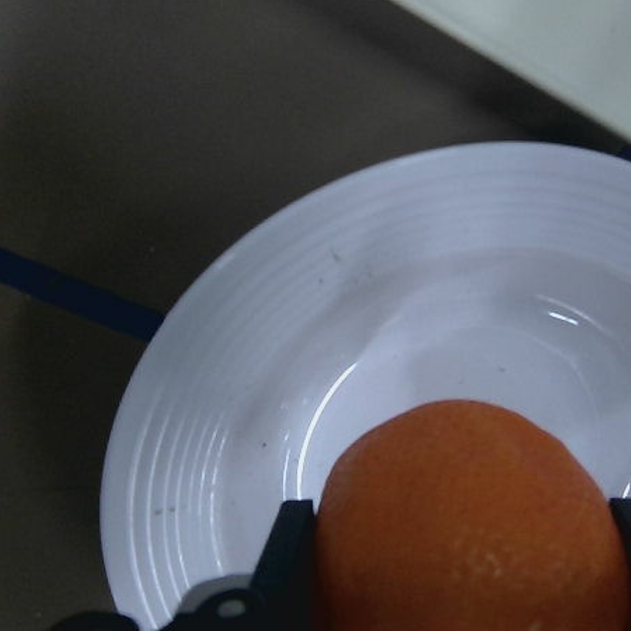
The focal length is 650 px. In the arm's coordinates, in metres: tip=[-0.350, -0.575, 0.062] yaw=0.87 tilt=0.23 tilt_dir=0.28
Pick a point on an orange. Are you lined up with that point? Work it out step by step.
Orange: at (463, 519)
Where the gripper would land: (408, 422)
Offset right in the picture ≈ -0.006 m (measured parallel to the ground, though from here the point appears right of the landing spot)
Offset up in the picture ≈ 0.022 m (measured parallel to the ground, though from here the point appears below the landing spot)
Picture right, in the arm's axes = (cos(yaw), sin(yaw)) = (cos(0.87), sin(0.87)) = (0.645, 0.764)
Picture up, in the arm's axes = (-sin(yaw), cos(yaw)) = (-0.764, 0.645)
Move = offset right * picture right + offset up * picture up = -0.006 * (0.645, 0.764) + 0.022 * (-0.764, 0.645) = (-0.021, 0.010) m
Target = tip + move = (-0.350, -0.575) + (-0.021, 0.010) = (-0.371, -0.565) m
Length of the move = sqrt((-0.021)^2 + 0.010^2) = 0.023 m
Lined up (within 0.02 m)? 0.023 >= 0.02, so no
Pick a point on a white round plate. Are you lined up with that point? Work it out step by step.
White round plate: at (553, 283)
Where the gripper would land: (408, 422)
Offset right in the picture ≈ 0.041 m
Offset up in the picture ≈ 0.050 m
Picture right, in the arm's axes = (cos(yaw), sin(yaw)) = (cos(0.87), sin(0.87)) = (0.645, 0.764)
Picture up, in the arm's axes = (-sin(yaw), cos(yaw)) = (-0.764, 0.645)
Move = offset right * picture right + offset up * picture up = 0.041 * (0.645, 0.764) + 0.050 * (-0.764, 0.645) = (-0.012, 0.064) m
Target = tip + move = (-0.350, -0.575) + (-0.012, 0.064) = (-0.362, -0.511) m
Length of the move = sqrt((-0.012)^2 + 0.064^2) = 0.065 m
Lined up (within 0.02 m)? 0.065 >= 0.02, so no
